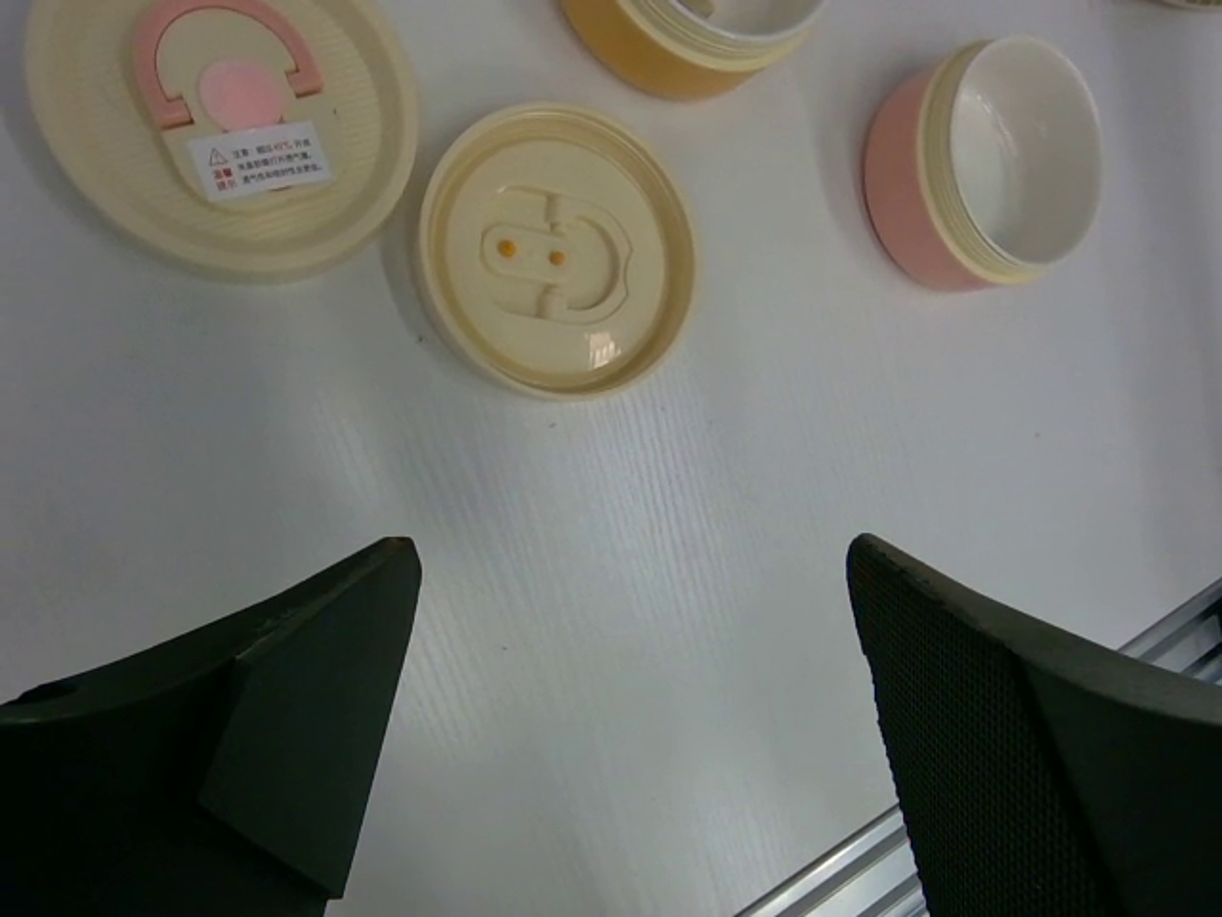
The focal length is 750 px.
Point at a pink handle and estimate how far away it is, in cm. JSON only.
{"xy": [172, 113], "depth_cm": 23.4}
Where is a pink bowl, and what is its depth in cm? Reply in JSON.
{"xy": [909, 237], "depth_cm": 36.0}
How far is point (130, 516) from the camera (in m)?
0.245
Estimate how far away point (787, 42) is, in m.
0.297
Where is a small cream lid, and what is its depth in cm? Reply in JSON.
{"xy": [554, 247], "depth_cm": 30.1}
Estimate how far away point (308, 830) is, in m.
0.102
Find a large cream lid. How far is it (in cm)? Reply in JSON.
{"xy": [134, 77], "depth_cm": 23.1}
